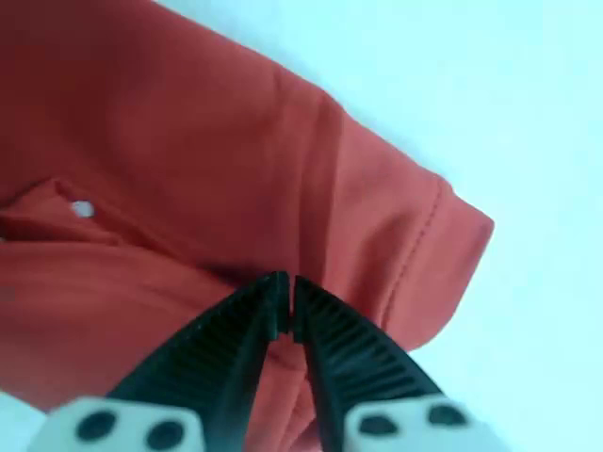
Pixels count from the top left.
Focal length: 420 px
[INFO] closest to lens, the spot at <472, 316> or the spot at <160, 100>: The spot at <160, 100>
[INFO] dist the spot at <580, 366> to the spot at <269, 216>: 134 millimeters
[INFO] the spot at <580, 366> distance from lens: 164 millimeters
